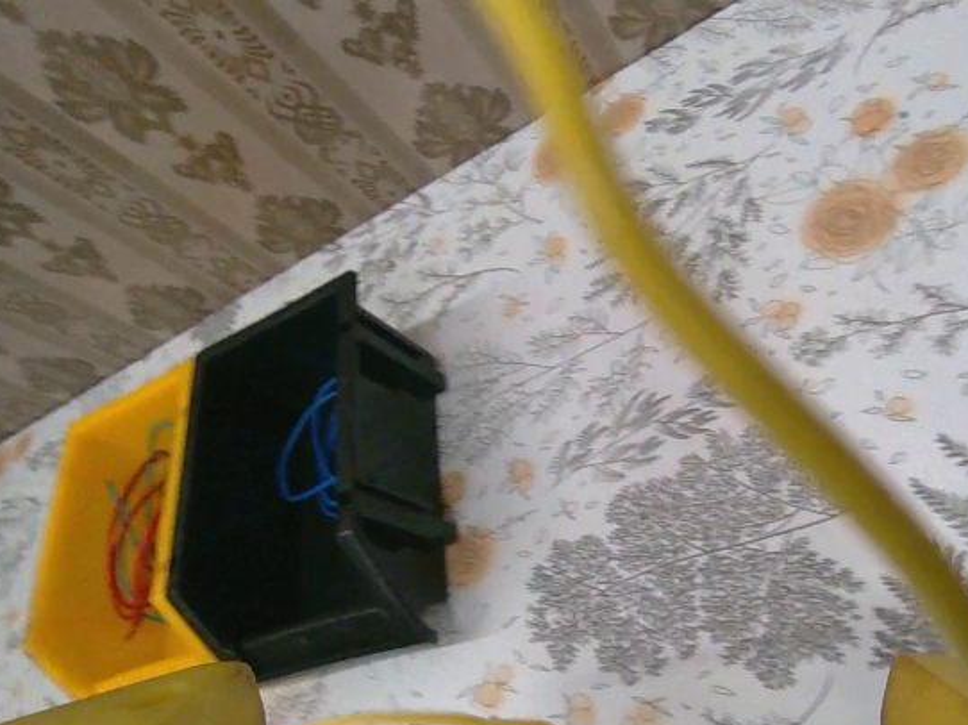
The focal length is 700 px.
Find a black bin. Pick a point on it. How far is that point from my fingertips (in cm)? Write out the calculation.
Where the fingertips would meet: at (573, 693), depth ≈ 9.3 cm
Black bin: at (292, 588), depth ≈ 38.9 cm
Ahead = object depth − fingertip depth = 38.9 − 9.3 = 29.6 cm
Right of the fingertips ≈ -15.3 cm
Down from the fingertips ≈ 5.4 cm
Straight-line distance = √(ahead² + right² + down²) = √(29.6² + (-15.3)² + 5.4²) = 33.8 cm
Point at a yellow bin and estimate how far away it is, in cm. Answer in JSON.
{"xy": [97, 650], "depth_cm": 40.1}
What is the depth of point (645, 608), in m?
0.297
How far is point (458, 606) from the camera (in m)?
0.343
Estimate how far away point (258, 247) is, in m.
0.500
